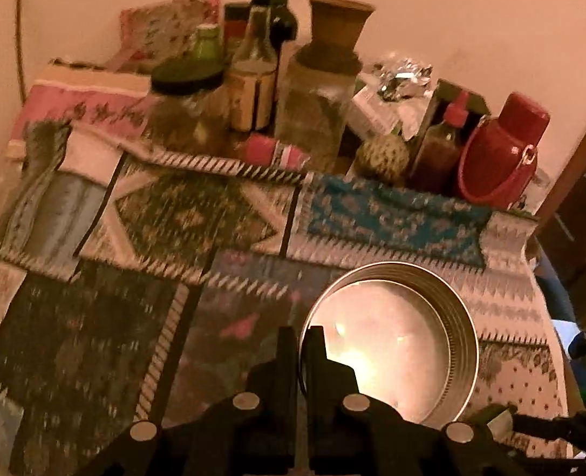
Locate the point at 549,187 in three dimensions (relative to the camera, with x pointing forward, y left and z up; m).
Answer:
(0.716, -0.712, 0.153)

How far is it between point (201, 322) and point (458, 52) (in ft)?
2.214

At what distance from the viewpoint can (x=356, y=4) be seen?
0.321m

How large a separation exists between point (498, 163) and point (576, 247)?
1.540 metres

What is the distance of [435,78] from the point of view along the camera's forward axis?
0.595m

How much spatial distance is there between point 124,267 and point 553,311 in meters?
1.760

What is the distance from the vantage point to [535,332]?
32.0 cm

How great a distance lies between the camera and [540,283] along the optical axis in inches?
53.12

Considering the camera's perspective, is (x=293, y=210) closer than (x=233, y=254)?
No

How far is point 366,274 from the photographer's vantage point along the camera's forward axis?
13.7 centimetres

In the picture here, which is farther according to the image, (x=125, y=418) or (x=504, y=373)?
(x=504, y=373)

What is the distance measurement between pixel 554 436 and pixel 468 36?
68.1 centimetres

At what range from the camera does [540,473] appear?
12.9 centimetres

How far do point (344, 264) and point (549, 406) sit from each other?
0.301m

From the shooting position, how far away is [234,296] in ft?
1.046

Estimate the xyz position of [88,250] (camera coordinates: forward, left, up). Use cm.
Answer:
(33.0, 23.6, -1.1)

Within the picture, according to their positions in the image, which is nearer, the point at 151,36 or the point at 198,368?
the point at 198,368

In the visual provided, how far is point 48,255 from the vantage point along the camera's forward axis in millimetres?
314

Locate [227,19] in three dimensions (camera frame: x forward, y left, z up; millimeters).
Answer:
(462, 112, 368)

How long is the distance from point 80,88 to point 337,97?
1.325 feet

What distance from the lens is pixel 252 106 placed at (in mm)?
462

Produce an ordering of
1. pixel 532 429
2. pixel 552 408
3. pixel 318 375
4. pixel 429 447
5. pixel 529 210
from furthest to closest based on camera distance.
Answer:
1. pixel 529 210
2. pixel 552 408
3. pixel 532 429
4. pixel 318 375
5. pixel 429 447

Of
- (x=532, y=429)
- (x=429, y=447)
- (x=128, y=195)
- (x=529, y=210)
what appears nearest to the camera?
(x=429, y=447)
